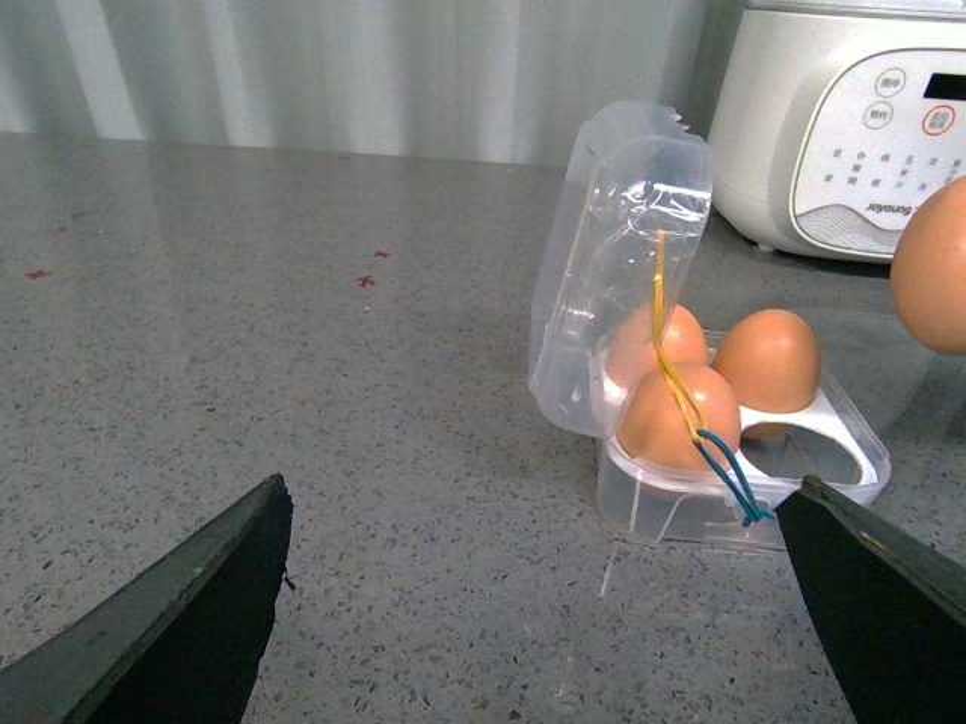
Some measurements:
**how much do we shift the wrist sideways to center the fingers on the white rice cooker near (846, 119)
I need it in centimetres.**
right by 23.3 cm

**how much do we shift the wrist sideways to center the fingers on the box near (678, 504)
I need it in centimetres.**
right by 5.9 cm

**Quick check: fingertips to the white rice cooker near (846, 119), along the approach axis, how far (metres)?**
0.349 m

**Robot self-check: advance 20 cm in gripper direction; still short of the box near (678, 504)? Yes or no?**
no

